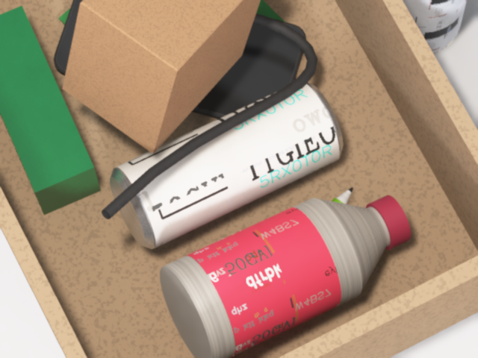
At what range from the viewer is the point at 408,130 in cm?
129.5

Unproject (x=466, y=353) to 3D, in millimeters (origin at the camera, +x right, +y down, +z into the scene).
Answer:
(136, 104, 1259)

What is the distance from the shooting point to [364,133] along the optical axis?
129.5cm

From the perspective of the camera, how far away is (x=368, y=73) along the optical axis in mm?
1306

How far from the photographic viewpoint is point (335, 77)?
1.30 m

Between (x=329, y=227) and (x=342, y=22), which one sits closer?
(x=329, y=227)

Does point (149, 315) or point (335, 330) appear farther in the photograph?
point (149, 315)

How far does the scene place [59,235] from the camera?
1280 millimetres

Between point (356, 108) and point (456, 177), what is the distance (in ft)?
0.32

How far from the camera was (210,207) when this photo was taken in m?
1.23

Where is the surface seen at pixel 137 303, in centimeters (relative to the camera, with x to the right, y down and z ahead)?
(-6.1, 7.5, 126.7)

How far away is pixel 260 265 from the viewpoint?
46.98 inches

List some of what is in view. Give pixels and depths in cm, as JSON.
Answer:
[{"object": "can", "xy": [229, 167], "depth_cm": 122.7}]

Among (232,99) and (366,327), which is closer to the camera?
(366,327)

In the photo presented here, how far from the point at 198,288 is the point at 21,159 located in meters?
0.14

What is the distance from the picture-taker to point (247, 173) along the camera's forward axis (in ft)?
4.04

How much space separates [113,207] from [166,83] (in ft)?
0.26

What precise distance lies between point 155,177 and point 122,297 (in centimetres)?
11.0
